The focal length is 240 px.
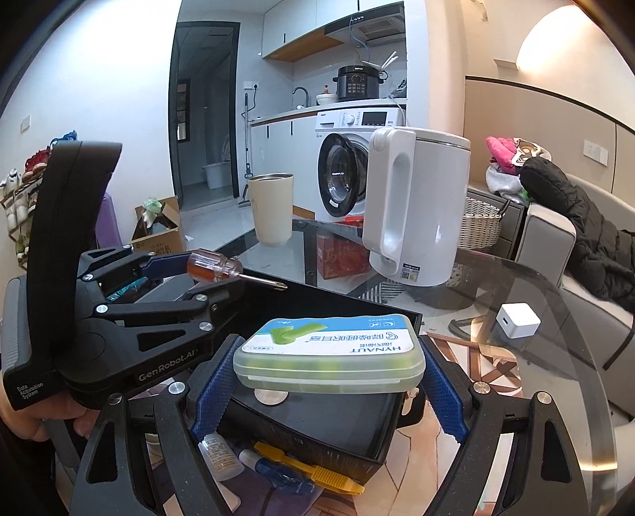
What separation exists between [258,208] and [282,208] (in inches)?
1.65

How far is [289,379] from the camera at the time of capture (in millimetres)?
89

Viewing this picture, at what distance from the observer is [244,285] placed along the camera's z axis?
0.170 meters

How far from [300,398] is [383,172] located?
0.235m

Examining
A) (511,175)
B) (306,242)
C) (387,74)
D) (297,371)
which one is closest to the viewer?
(297,371)

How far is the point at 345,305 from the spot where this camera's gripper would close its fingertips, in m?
0.066

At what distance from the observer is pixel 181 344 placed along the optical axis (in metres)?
0.092

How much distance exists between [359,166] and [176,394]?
120.6 cm

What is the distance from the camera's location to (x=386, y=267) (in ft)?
1.147

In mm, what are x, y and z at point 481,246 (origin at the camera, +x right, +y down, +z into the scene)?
(596, -113, 819)

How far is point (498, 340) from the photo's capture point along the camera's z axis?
23.7 cm

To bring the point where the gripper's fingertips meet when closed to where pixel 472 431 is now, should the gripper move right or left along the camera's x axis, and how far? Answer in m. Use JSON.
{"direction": "right", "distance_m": 0.039}

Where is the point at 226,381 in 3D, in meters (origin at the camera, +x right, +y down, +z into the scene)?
(-0.042, 0.044, 0.087)

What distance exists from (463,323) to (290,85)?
284.5cm

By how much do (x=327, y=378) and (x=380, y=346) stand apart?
0.024m

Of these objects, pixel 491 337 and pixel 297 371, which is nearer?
pixel 297 371

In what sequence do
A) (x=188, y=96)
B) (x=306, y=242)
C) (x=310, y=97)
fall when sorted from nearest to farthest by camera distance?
(x=306, y=242), (x=310, y=97), (x=188, y=96)

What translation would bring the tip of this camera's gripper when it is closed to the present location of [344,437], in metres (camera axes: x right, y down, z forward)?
(0.010, 0.081, 0.019)

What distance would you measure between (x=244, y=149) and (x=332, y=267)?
2.302 metres

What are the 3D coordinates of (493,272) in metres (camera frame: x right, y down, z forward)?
(0.308, -0.004, 0.381)

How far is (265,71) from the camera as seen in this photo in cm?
181.1

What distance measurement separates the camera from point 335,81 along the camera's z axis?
46.59 inches

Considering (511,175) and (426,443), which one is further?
(511,175)

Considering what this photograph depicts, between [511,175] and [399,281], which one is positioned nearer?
[399,281]

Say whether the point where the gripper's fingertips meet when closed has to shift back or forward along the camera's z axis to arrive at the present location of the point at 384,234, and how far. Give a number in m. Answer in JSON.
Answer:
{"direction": "forward", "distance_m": 0.150}

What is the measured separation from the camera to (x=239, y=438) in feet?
0.485

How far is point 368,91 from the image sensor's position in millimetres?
1122
